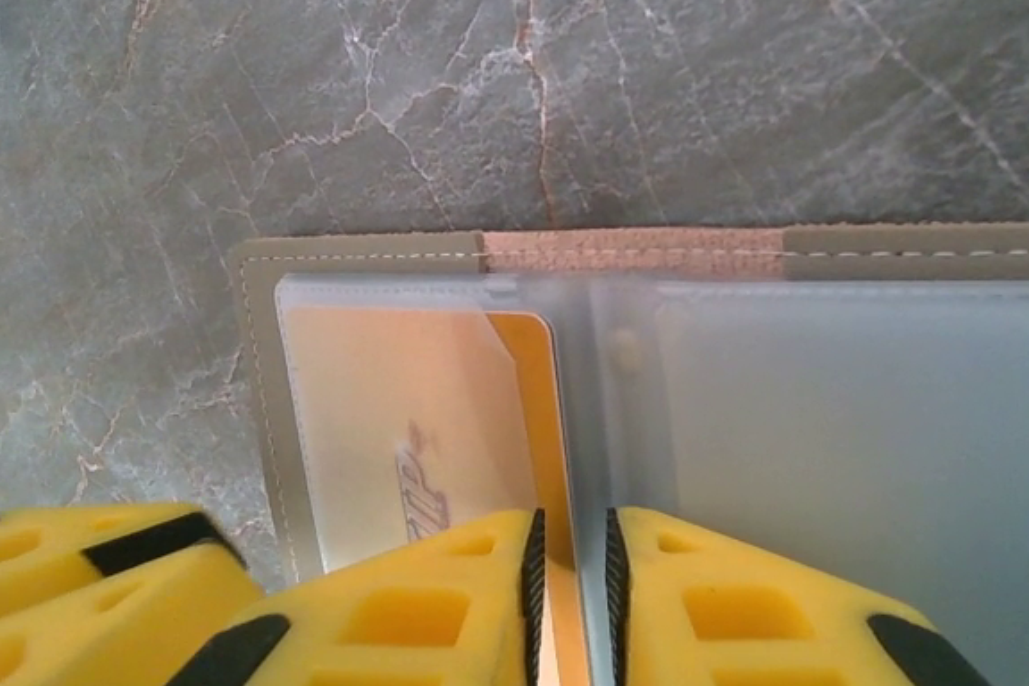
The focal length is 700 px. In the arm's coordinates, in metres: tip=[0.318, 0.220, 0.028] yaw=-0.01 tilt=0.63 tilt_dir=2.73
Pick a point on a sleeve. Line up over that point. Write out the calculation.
Sleeve: pixel (547, 408)
Where the gripper would land: (579, 536)
Gap right in the image ≈ -0.005 m
Gap up in the image ≈ 0.018 m
Image right, in the arm's axes = (cos(yaw), sin(yaw)) = (cos(-0.01), sin(-0.01)) = (1.000, -0.010)
Image up, in the arm's axes = (-sin(yaw), cos(yaw)) = (0.010, 1.000)
Move = gap right · image right + gap up · image up = -0.005 · (1.000, -0.010) + 0.018 · (0.010, 1.000) = (-0.005, 0.018) m
New position = tip + move = (0.318, 0.220) + (-0.005, 0.018) = (0.313, 0.238) m
Distance to move = √((-0.005)² + 0.018²) = 0.019 m
Lined up to begin with (within 0.02 m)? 0.019 < 0.02, so yes
